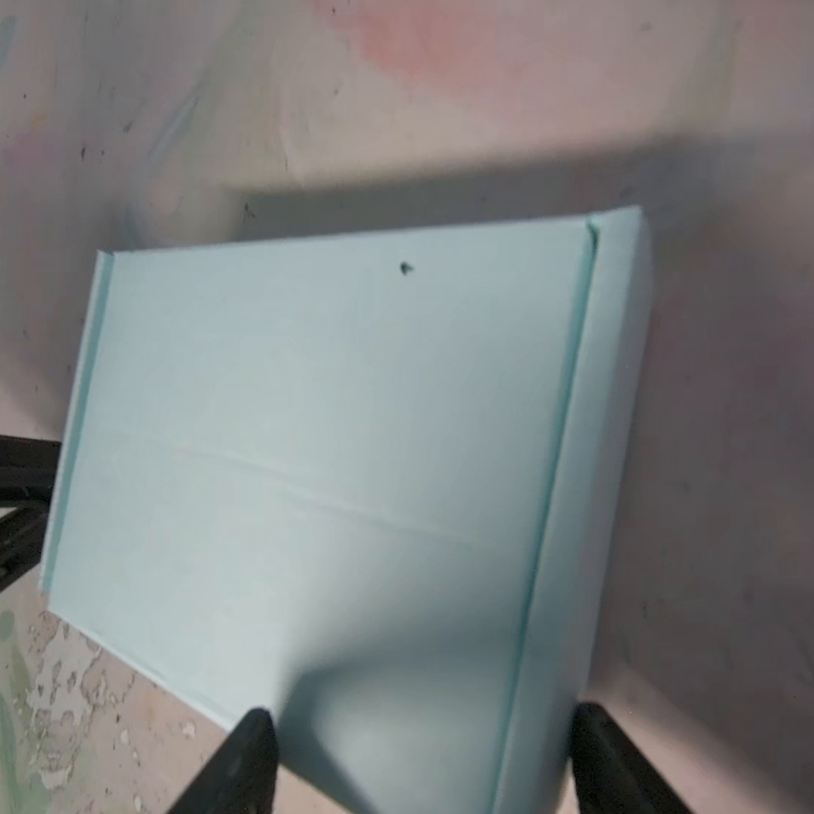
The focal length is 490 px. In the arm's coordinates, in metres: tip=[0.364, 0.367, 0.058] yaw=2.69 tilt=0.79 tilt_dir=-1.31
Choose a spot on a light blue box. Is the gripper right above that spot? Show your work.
Light blue box: pixel (353, 409)
Where the gripper would land: (410, 732)
Gap right in the image ≈ -0.010 m
Gap up in the image ≈ 0.058 m
Image right, in the arm's axes = (cos(yaw), sin(yaw)) = (cos(2.69), sin(2.69)) = (-0.900, 0.436)
Image up, in the arm's axes = (-sin(yaw), cos(yaw)) = (-0.436, -0.900)
Move = gap right · image right + gap up · image up = -0.010 · (-0.900, 0.436) + 0.058 · (-0.436, -0.900) = (-0.016, -0.057) m
New position = tip + move = (0.364, 0.367) + (-0.016, -0.057) = (0.348, 0.310) m
Distance to move = √((-0.016)² + (-0.057)²) = 0.059 m
Lined up (within 0.02 m)? 0.059 ≥ 0.02, so no
